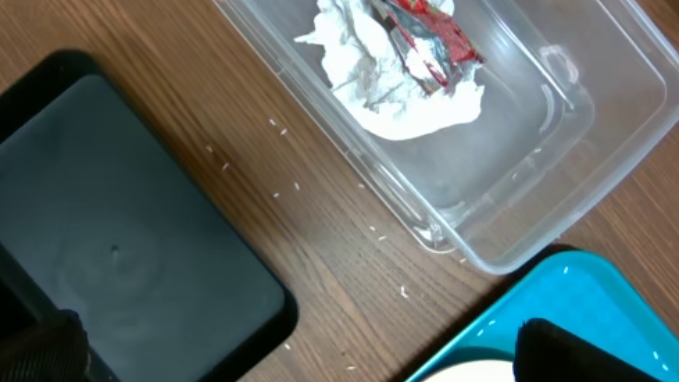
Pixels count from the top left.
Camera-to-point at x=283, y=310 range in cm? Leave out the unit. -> 36.9
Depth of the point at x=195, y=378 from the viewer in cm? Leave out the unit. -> 36.1
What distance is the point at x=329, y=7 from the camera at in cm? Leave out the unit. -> 35.3
